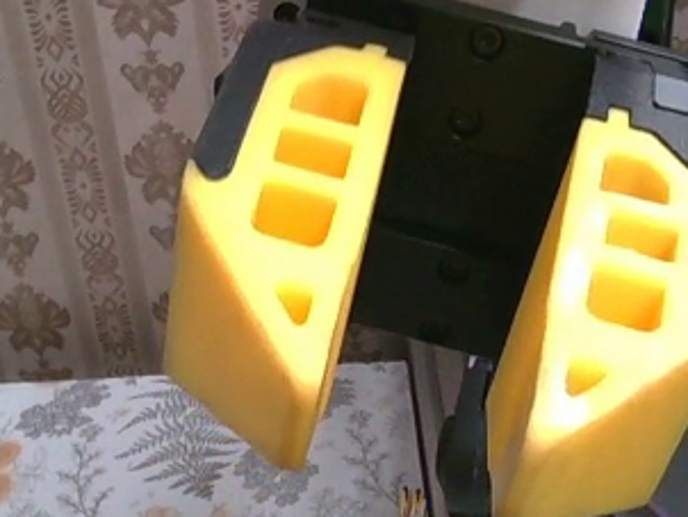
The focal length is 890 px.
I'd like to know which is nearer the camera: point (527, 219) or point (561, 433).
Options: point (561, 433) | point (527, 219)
point (561, 433)
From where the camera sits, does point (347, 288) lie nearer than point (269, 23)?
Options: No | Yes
Yes
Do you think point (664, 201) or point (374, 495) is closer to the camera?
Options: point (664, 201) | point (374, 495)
point (664, 201)
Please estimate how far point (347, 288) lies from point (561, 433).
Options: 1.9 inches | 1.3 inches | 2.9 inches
1.3 inches
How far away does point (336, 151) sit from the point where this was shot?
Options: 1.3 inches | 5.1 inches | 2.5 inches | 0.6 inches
5.1 inches
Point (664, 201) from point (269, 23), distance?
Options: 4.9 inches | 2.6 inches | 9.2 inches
2.6 inches
